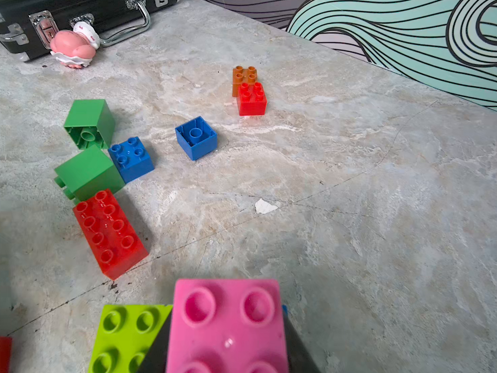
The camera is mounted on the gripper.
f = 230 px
In the image, does the gripper appear to the left of the lime brick at (121, 342)? (yes/no)
no
Going by the photo, to move the pink brick at (227, 331) to where the lime brick at (121, 342) is, would you go right or left?
left
Is the pink brick at (227, 331) farther from or closer to the camera than the lime brick at (121, 342)? State which.
closer
Can you tell me whether the gripper should move up or down in the image to get closer to the lime brick at (121, 342)?
down
